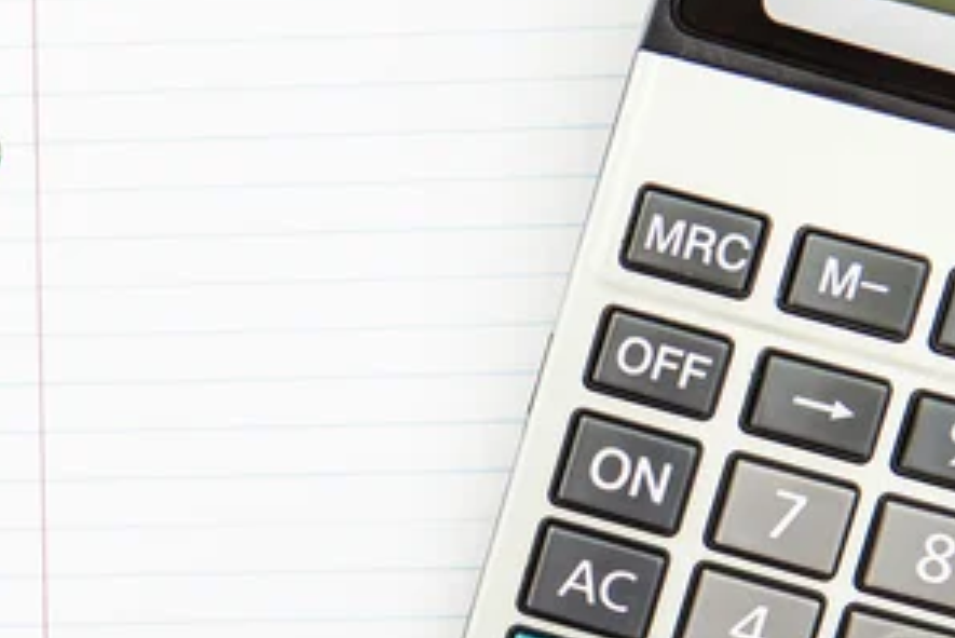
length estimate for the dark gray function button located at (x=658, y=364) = 1.9 centimetres
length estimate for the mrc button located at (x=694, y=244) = 1.9 centimetres
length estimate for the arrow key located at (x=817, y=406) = 1.9 centimetres
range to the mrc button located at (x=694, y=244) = 37.4 centimetres
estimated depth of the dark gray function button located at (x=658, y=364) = 37.4 centimetres
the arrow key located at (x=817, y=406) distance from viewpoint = 37.1 centimetres
